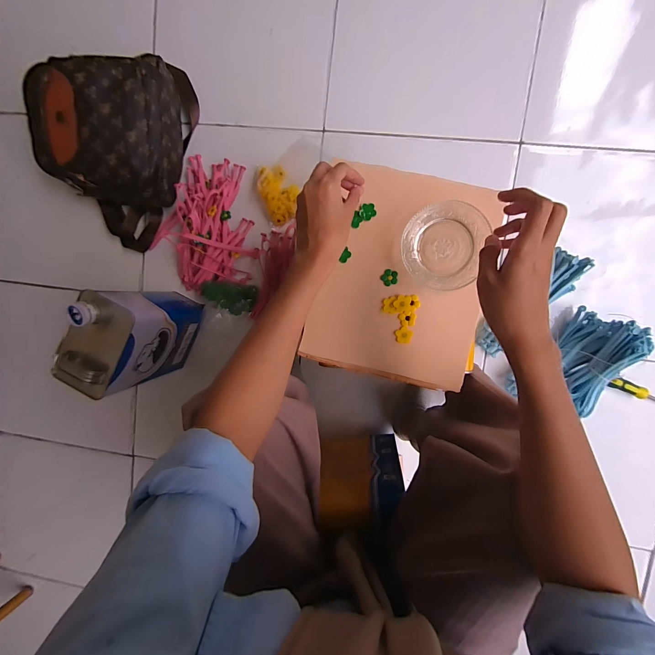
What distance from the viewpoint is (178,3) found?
634mm

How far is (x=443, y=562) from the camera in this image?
339 mm

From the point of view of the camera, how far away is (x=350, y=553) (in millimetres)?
415

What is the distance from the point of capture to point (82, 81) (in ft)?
1.814

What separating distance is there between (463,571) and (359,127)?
2.499ft

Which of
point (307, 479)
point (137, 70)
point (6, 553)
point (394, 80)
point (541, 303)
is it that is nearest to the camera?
point (541, 303)

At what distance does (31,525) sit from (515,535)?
1208 mm

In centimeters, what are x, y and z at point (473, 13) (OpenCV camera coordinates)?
(27.8, -59.8, 61.6)

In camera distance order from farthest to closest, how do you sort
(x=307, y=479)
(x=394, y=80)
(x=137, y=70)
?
1. (x=394, y=80)
2. (x=137, y=70)
3. (x=307, y=479)

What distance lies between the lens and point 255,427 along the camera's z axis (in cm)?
29.6

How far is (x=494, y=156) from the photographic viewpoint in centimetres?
67.3

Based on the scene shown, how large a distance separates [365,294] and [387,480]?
30.3 centimetres

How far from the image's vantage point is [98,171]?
598 millimetres

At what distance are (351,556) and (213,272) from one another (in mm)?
569

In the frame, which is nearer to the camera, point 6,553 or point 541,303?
point 541,303

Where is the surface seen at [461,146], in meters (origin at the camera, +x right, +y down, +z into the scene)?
(0.278, -0.374, 0.668)

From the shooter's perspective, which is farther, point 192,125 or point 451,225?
point 192,125

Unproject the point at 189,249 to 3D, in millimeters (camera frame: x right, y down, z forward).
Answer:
(-296, -167, 693)

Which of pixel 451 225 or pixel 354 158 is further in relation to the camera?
pixel 354 158

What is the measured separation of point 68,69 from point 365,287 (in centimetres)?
63.1

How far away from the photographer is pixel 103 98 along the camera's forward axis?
56.1 centimetres

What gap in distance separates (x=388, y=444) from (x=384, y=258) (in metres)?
0.376

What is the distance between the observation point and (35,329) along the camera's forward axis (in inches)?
33.68
